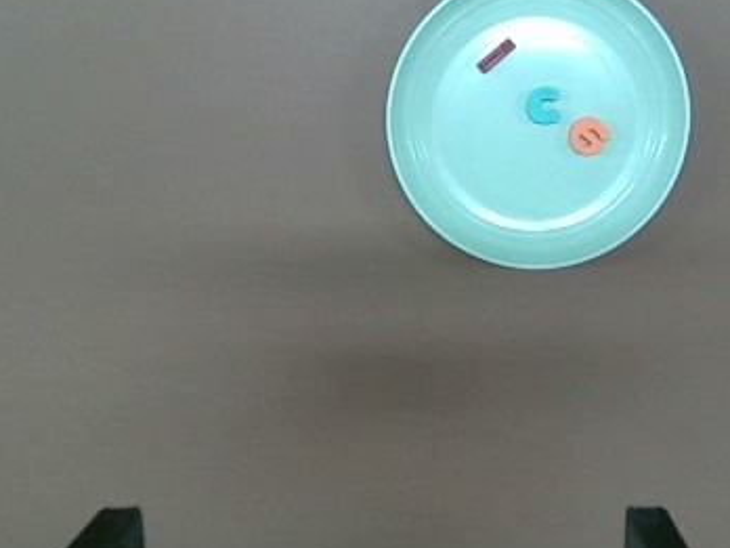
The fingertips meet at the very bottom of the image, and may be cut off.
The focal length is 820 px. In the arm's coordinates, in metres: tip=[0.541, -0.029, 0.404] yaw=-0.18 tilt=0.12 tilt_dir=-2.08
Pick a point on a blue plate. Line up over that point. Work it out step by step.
Blue plate: pixel (523, 192)
Going straight down, the gripper lands at: (446, 190)
Offset right in the picture ≈ 0.051 m
Offset up in the picture ≈ -0.002 m
Picture right, in the arm's axes = (cos(yaw), sin(yaw)) = (cos(-0.18), sin(-0.18)) = (0.984, -0.179)
Picture up, in the arm's axes = (-sin(yaw), cos(yaw)) = (0.179, 0.984)
Move = offset right × picture right + offset up × picture up = 0.051 × (0.984, -0.179) + (-0.002) × (0.179, 0.984) = (0.050, -0.011) m
Goal = tip + move = (0.541, -0.029) + (0.050, -0.011) = (0.591, -0.040) m
Distance to move = √(0.050² + (-0.011)²) = 0.051 m
Lined up before the move (within 0.02 m)? 0.051 ≥ 0.02, so no
